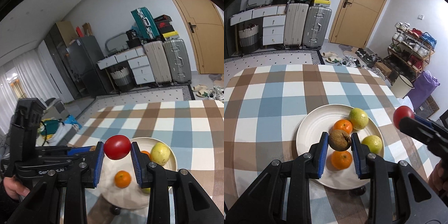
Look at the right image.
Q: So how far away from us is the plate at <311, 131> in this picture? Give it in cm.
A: 22.6 cm
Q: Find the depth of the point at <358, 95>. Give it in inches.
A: 14.1 in
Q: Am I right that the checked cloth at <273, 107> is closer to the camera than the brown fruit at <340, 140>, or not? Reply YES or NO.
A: NO
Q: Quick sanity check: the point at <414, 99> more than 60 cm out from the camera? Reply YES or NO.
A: YES
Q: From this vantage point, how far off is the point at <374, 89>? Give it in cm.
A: 41.1 cm
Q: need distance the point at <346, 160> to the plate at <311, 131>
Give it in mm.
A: 98 mm
